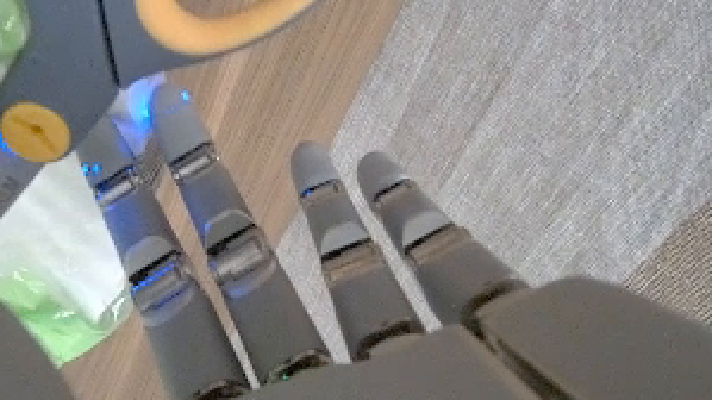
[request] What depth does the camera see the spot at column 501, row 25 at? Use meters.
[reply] about 0.400 m
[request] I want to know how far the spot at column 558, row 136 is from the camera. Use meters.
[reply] about 0.396 m
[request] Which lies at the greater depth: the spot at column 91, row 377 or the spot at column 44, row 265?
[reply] the spot at column 91, row 377
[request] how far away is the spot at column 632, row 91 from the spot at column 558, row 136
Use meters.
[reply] about 0.046 m
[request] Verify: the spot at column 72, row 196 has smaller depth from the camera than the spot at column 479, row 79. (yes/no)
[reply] yes
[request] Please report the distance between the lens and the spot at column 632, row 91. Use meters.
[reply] about 0.369 m
